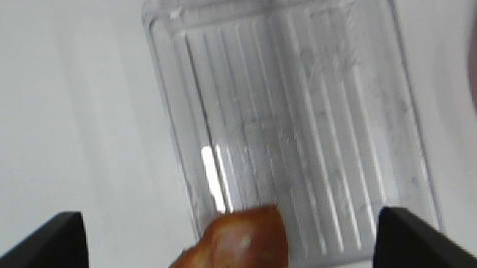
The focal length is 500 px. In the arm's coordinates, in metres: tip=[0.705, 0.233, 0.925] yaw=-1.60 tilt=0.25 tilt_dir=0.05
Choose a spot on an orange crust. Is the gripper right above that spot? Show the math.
Orange crust: at (244, 244)
Going straight down, the gripper lands at: (229, 129)
Error right in the image ≈ 0.010 m
Error up in the image ≈ -0.072 m
Image right, in the arm's axes = (cos(yaw), sin(yaw)) = (cos(-1.60), sin(-1.60)) = (-0.029, -1.000)
Image up, in the arm's axes = (-sin(yaw), cos(yaw)) = (1.000, -0.029)
Move = error right × image right + error up × image up = 0.010 × (-0.029, -1.000) + (-0.072) × (1.000, -0.029) = (-0.072, -0.008) m
Goal = tip + move = (0.705, 0.233) + (-0.072, -0.008) = (0.633, 0.225) m
Length of the move = √((-0.072)² + (-0.008)²) = 0.072 m
Lined up (within 0.02 m)? 0.072 ≥ 0.02, so no
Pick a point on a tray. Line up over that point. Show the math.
Tray: at (282, 74)
Going straight down, the gripper lands at: (229, 129)
Error right in the image ≈ 0.032 m
Error up in the image ≈ 0.035 m
Image right, in the arm's axes = (cos(yaw), sin(yaw)) = (cos(-1.60), sin(-1.60)) = (-0.029, -1.000)
Image up, in the arm's axes = (-sin(yaw), cos(yaw)) = (1.000, -0.029)
Move = error right × image right + error up × image up = 0.032 × (-0.029, -1.000) + 0.035 × (1.000, -0.029) = (0.034, -0.033) m
Goal = tip + move = (0.705, 0.233) + (0.034, -0.033) = (0.739, 0.200) m
Length of the move = √(0.034² + (-0.033)²) = 0.047 m
Lined up before the move (within 0.02 m)? 0.047 ≥ 0.02, so no
